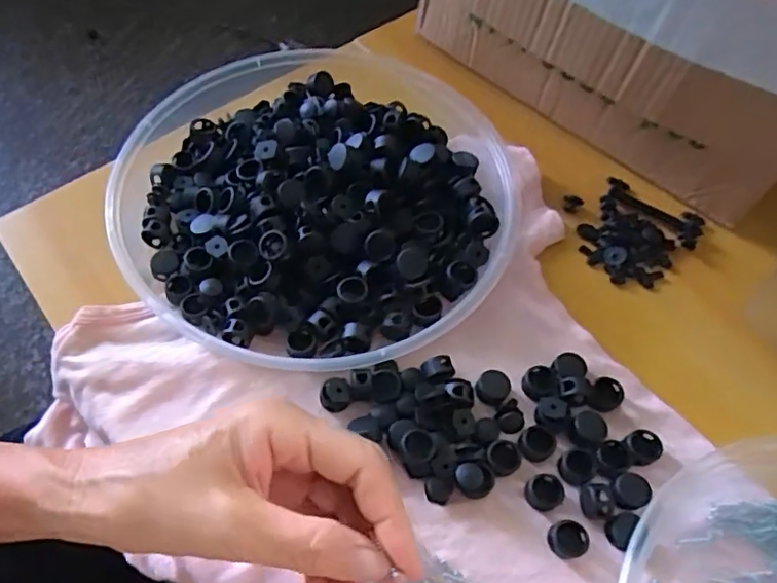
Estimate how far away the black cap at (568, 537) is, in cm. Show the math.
Endpoints: (546, 539), (589, 539)
Real size ≈ 2.1 cm
Size in pixels = 589 - 546 = 43 px
Focal length ≈ 610 px
Distance = focal length * real size / size in pixels = 610 * 2.1 / 43 = 29.8 cm
